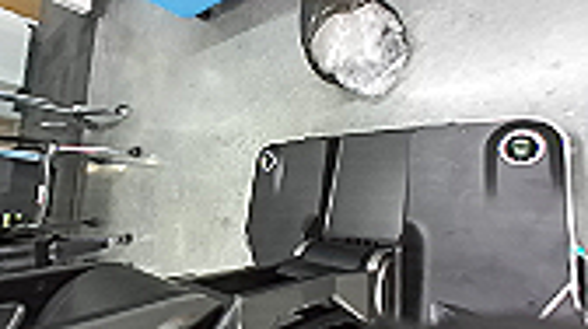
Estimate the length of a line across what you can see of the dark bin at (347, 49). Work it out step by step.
Actual span: about 30.1 cm
Edge pixels: (306, 49), (411, 49)
Span in pixels = 411 - 306 = 105 px
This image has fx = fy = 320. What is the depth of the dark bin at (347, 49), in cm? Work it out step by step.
Distance = focal length * actual span / span in pixels = 320 * 30.1 / 105 = 91.7 cm
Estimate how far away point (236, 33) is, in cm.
142.1
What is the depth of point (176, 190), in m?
1.564
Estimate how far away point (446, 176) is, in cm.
54.6
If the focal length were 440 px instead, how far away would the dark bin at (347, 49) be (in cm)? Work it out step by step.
Distance = focal length * actual span / span in pixels = 440 * 30.1 / 105 = 126.1 cm
